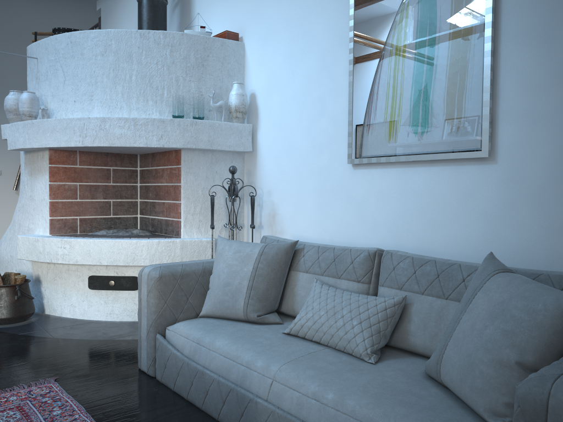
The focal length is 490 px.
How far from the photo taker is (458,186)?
2664mm

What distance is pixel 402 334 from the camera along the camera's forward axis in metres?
2.11

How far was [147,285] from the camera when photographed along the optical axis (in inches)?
106

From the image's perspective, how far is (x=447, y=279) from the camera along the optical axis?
2.02 m

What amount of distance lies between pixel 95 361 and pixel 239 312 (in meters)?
1.05

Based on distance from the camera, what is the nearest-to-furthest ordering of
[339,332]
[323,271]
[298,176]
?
[339,332], [323,271], [298,176]

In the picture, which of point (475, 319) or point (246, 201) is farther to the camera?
point (246, 201)

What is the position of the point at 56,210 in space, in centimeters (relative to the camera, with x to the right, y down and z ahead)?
(-186, -1, 404)

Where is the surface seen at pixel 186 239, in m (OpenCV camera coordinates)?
(-0.75, 0.23, 3.83)

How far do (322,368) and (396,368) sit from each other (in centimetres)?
29

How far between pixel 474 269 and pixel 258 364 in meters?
0.97

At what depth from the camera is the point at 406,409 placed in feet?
5.21

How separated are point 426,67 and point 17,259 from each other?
147 inches

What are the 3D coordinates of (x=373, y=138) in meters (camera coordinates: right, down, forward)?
(0.58, -0.46, 3.07)

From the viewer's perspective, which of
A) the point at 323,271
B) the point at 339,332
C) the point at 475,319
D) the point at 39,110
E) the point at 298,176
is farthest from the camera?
the point at 39,110

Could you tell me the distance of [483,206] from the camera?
256 cm

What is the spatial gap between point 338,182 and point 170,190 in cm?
149

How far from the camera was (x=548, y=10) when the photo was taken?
2.29 metres

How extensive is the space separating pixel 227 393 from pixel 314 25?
2.58m

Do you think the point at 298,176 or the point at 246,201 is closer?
the point at 298,176

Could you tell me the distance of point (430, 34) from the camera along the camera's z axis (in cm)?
274

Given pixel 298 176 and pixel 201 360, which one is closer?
pixel 201 360

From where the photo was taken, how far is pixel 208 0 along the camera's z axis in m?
4.58
